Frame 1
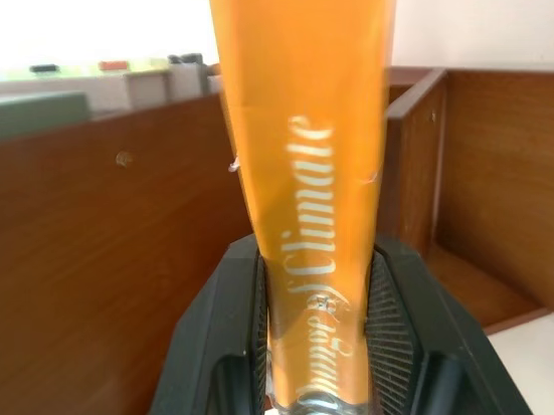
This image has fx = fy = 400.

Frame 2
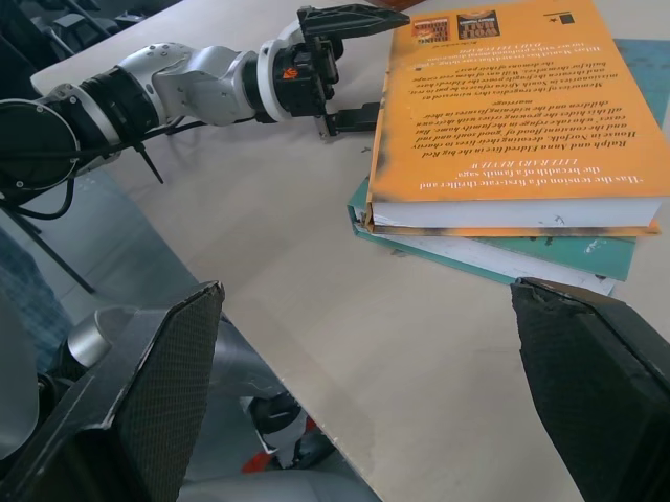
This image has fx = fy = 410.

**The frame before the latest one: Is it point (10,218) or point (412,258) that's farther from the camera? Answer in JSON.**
{"answer": "point (10,218)"}

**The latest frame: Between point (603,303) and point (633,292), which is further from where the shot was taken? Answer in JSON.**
{"answer": "point (633,292)"}

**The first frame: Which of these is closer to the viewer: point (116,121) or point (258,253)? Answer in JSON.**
{"answer": "point (258,253)"}

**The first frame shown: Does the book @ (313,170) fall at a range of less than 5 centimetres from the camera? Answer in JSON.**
{"answer": false}

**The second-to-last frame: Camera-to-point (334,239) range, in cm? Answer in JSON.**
{"answer_cm": 7.4}

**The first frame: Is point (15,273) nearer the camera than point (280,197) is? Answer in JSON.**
{"answer": false}

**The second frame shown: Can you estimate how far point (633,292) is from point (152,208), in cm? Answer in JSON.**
{"answer_cm": 37.1}

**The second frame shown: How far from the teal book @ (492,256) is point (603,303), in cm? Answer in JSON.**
{"answer_cm": 17.8}

